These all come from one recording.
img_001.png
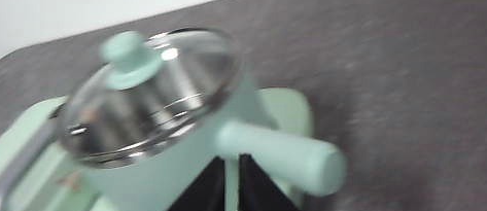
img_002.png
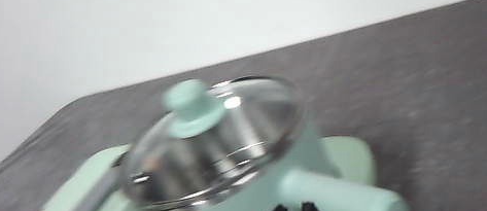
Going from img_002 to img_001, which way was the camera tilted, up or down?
down
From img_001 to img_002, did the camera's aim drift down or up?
up
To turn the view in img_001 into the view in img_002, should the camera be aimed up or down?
up
